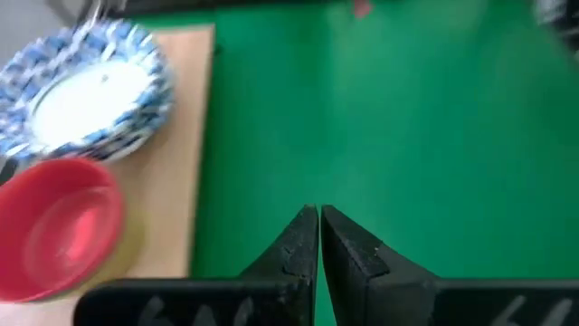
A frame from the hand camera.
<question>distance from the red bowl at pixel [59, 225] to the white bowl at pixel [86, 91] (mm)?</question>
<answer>171 mm.</answer>
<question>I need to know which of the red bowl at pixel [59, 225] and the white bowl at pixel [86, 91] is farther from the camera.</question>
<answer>The white bowl.</answer>
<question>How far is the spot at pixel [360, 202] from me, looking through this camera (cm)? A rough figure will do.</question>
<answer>34 cm.</answer>
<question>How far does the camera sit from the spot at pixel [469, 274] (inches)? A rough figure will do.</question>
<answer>12 in.</answer>
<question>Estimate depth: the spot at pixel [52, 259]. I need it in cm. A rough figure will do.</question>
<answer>26 cm.</answer>
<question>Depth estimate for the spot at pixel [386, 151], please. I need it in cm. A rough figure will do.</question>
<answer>37 cm.</answer>
